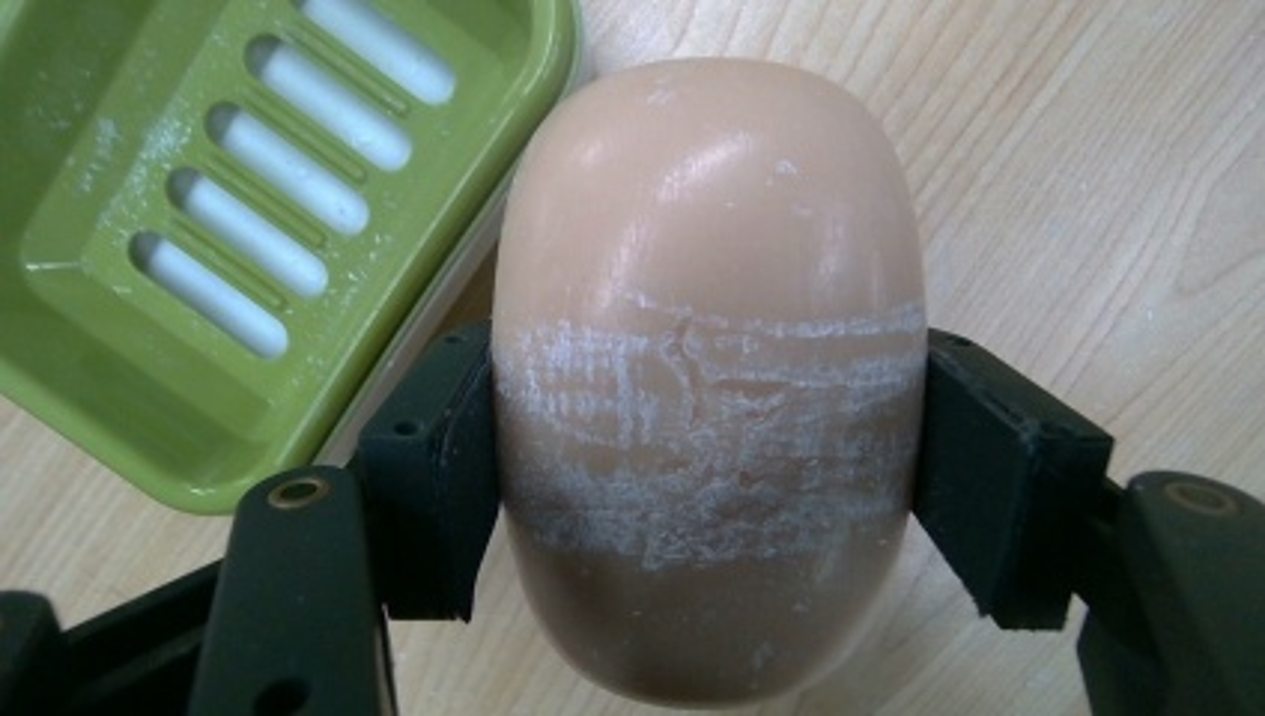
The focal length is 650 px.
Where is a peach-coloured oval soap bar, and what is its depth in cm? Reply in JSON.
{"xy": [708, 323], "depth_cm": 6.3}
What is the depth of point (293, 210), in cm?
14.3
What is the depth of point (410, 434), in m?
0.066
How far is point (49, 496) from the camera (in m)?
0.166
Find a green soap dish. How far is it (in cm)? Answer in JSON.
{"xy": [261, 150], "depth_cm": 14.2}
